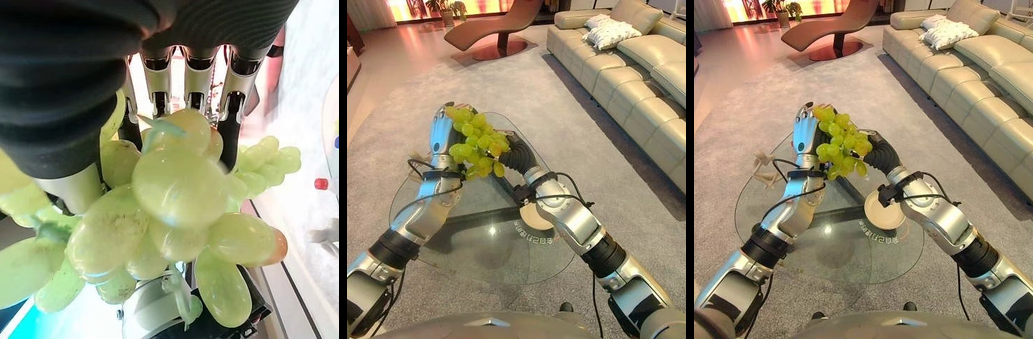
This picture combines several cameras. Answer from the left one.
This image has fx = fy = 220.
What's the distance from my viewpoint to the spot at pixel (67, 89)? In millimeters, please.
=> approximately 44 mm
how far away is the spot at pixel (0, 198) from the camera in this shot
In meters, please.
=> approximately 0.064 m
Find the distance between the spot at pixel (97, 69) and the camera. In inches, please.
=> approximately 1.9 in
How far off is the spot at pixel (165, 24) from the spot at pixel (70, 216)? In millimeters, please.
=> approximately 65 mm
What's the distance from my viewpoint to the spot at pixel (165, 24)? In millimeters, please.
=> approximately 67 mm
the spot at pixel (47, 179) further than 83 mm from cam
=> nope
